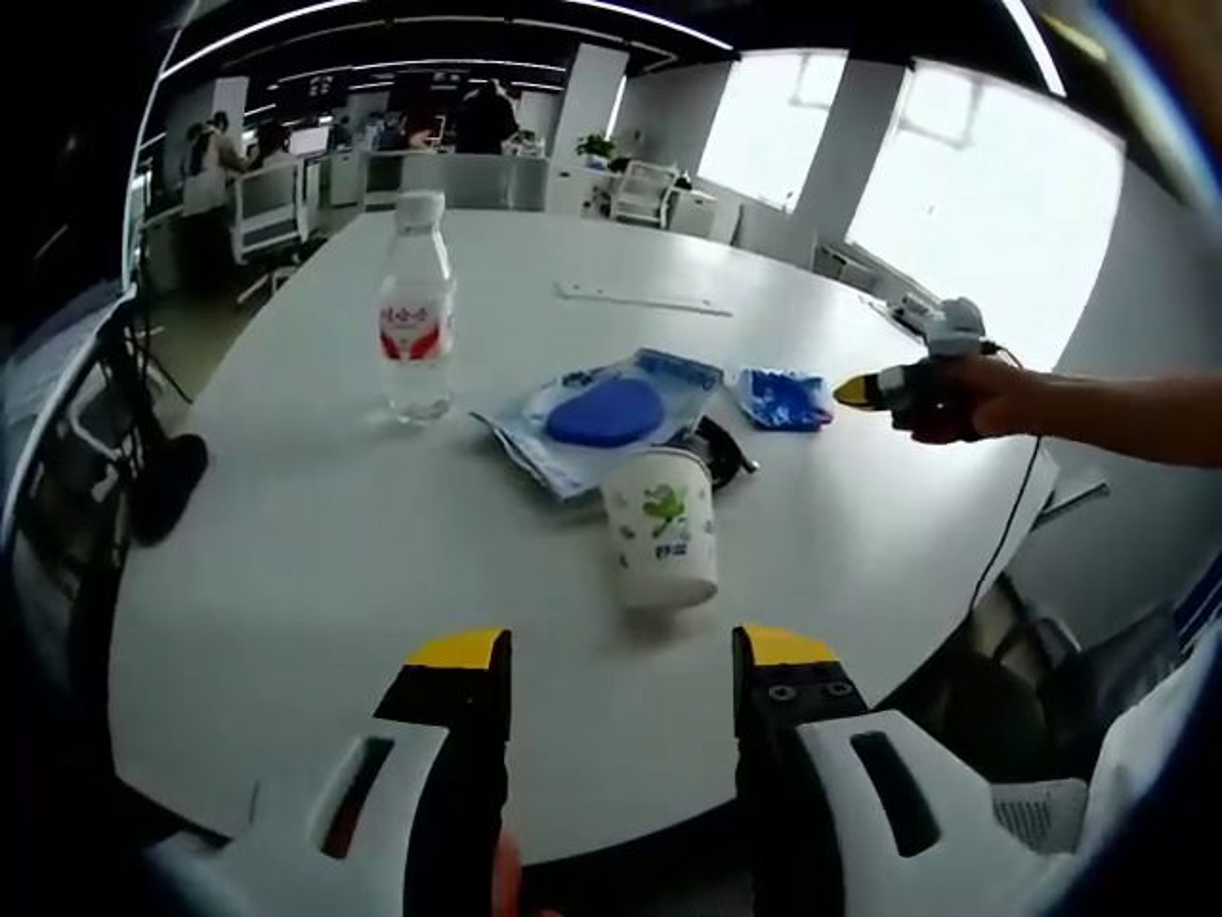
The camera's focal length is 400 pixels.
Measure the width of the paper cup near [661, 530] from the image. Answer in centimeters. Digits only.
5.7
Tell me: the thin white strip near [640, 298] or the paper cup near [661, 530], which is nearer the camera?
paper cup
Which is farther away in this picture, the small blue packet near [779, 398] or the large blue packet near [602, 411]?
small blue packet
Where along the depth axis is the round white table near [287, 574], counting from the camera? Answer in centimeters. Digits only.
17.1
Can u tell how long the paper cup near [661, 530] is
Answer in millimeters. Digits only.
91
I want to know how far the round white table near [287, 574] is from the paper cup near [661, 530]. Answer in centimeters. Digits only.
22.6
